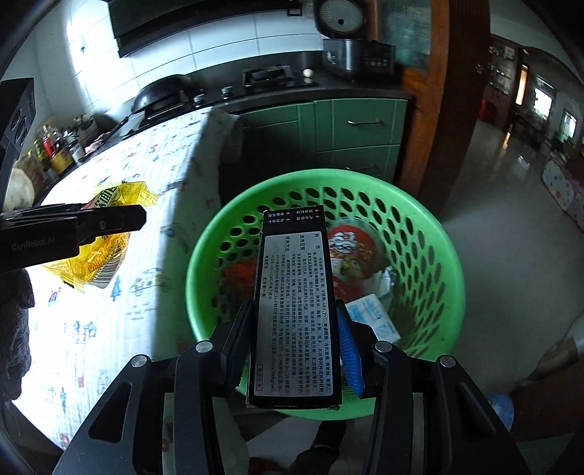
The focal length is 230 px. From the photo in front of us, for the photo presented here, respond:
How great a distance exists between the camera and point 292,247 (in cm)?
13.4

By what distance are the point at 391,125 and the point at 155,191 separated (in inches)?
33.36

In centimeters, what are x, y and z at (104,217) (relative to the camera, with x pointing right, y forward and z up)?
(-11.3, 10.0, 1.9)

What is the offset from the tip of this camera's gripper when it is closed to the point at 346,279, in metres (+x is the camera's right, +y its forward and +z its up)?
(0.062, 0.118, 0.002)

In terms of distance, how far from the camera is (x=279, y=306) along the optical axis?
0.113 m

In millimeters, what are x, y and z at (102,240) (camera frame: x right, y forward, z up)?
(-134, 118, 6)

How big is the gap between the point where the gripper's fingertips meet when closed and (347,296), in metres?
0.130

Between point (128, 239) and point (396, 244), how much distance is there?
0.963 ft

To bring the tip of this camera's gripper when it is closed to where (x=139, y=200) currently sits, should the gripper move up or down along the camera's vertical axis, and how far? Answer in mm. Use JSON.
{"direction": "up", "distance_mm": 73}

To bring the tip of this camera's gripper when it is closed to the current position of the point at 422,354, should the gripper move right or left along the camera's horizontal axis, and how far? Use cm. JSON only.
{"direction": "right", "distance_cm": 10.8}

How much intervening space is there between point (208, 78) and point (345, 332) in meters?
1.230

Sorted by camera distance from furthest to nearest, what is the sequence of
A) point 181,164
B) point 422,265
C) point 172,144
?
point 172,144 > point 181,164 > point 422,265

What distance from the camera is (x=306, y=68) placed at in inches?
34.89

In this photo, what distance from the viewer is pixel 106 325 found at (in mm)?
150

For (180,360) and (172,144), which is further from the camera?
(172,144)

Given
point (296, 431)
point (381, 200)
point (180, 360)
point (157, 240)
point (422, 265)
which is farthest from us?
point (296, 431)

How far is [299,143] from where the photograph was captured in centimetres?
73.5

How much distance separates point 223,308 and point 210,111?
532mm

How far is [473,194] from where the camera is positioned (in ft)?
4.374

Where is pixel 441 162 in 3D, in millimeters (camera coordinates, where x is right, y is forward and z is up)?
(654, 761, 373)

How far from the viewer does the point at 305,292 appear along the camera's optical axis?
0.379ft

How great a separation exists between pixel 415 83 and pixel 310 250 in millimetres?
927

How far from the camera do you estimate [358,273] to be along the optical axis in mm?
260

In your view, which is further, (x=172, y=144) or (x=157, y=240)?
(x=172, y=144)

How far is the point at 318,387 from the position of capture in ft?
0.281

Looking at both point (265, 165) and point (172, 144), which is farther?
point (265, 165)

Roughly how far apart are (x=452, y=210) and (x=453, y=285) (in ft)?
4.770
